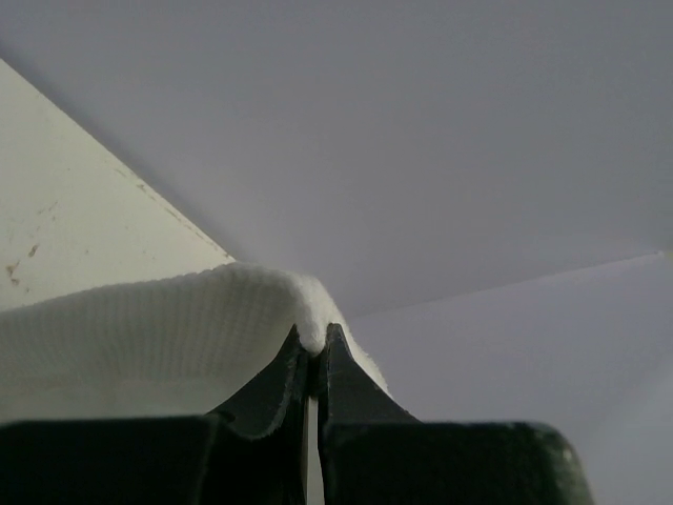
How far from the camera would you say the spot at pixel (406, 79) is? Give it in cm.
The depth is 54.3 centimeters.
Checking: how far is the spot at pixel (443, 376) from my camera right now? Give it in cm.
Its depth is about 105.5 centimeters.
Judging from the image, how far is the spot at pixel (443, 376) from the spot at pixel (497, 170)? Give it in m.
Roughly 0.574 meters in a straight line.
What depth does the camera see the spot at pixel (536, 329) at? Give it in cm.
Somewhere near 102.9 centimeters.
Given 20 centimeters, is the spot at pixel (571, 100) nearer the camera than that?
No
